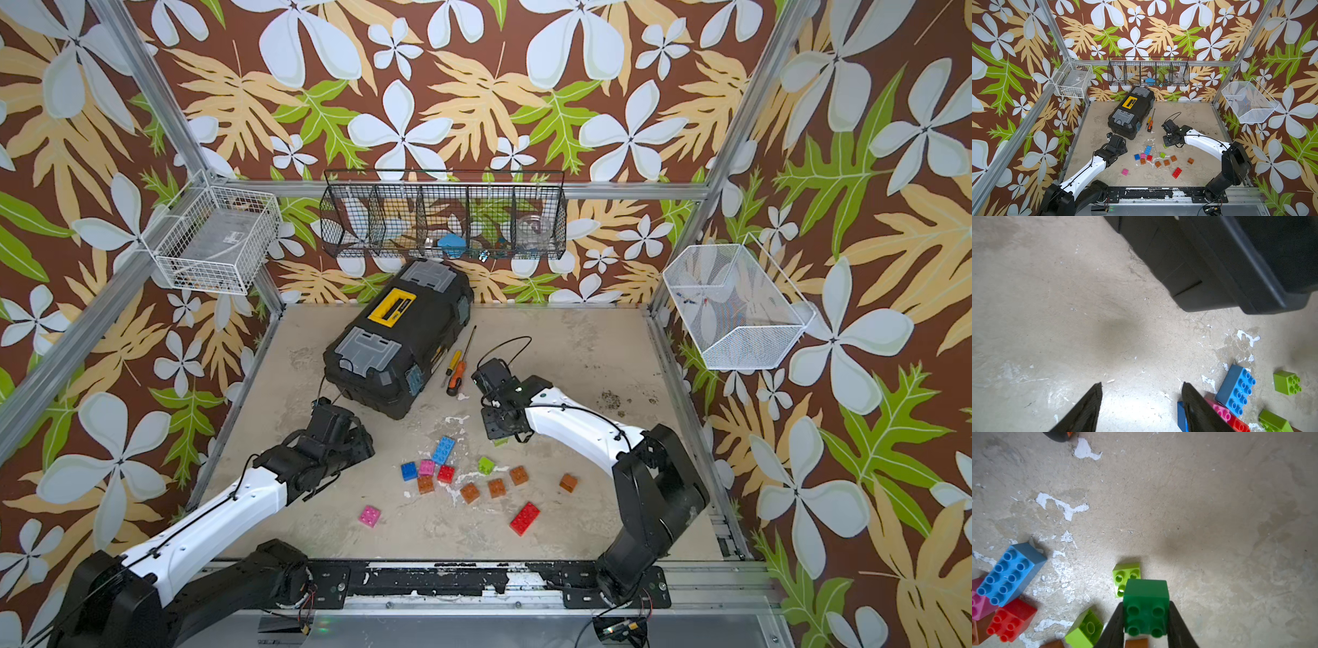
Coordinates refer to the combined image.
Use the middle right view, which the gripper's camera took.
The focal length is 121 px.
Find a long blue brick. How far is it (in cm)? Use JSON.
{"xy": [1236, 390], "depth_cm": 18.2}
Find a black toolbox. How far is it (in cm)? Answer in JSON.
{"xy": [1234, 262], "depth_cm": 7.7}
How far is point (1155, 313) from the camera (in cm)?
17.3
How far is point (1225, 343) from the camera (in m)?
0.208
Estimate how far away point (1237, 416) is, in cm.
17.9
